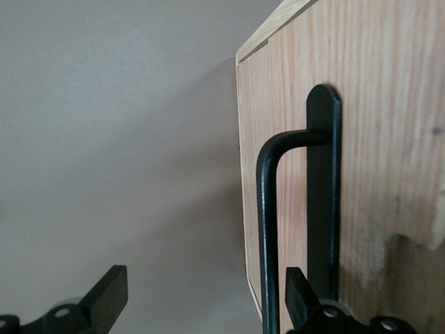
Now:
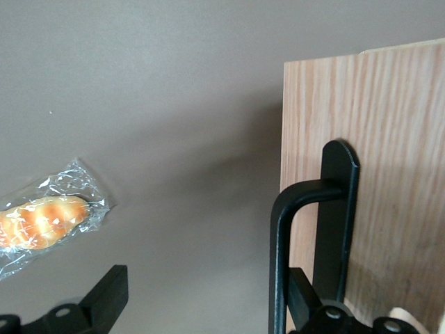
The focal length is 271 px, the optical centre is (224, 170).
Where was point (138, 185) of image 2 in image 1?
[7, 201]
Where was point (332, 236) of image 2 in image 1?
moved
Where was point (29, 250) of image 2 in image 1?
out of view
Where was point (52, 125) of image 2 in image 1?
out of view
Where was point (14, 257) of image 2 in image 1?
out of view
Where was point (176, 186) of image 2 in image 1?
[51, 201]
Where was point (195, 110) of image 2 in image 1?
[62, 121]
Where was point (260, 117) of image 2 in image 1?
[134, 126]
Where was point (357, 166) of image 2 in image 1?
moved
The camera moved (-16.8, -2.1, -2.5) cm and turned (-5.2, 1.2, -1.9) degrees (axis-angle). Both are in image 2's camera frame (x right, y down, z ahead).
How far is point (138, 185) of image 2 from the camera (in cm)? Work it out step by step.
Match in image 1: (7, 201)
Lens distortion: small
Corrected for the turn = (7, 201) rotated by (5.2, -1.2, 1.9) degrees = (-2, 169)
Disparity in x = -2 - 138 = -140 px
Pixels from centre = -2 - 224 = -226 px
Depth = (focal length * move right - pixels from centre * move ahead) / disparity = (271 * (-16.8) - (-226) * (-2.5)) / (-140) = (-4552.8 - 565) / (-140) = -5117.8 / (-140) = 36.6 cm
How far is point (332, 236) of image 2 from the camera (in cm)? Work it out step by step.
Match in image 1: it moved, so can't triangulate
Depth by eye ~ 14.9 cm
